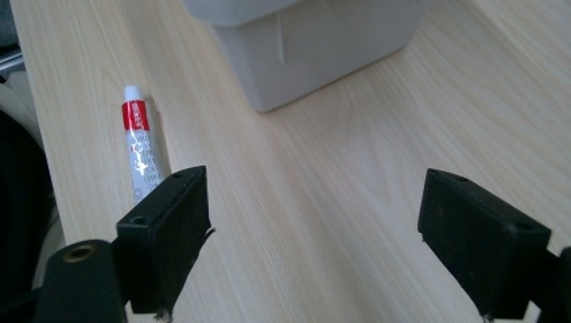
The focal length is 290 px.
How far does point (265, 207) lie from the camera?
0.749ft

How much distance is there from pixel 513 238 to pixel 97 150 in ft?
0.938

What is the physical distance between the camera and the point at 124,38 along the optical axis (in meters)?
0.291

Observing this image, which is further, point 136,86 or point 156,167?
point 136,86

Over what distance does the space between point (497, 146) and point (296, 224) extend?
0.566 feet

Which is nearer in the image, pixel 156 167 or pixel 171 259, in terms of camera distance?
pixel 171 259

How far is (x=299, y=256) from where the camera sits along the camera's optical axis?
0.215 m

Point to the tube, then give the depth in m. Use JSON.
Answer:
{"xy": [140, 150], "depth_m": 0.231}

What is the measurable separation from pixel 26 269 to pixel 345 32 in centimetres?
36.5

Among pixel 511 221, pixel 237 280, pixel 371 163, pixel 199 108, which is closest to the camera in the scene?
pixel 511 221

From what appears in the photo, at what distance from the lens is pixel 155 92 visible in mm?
269

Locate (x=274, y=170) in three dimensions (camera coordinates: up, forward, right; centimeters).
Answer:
(-0.7, 23.8, -0.9)

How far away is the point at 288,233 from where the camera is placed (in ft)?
0.725

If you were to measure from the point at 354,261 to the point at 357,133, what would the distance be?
0.101 meters

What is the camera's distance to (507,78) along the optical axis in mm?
251

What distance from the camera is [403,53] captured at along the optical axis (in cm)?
26.5

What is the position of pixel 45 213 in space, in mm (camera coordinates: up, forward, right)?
(-57, 319, -264)

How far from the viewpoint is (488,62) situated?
0.257 m
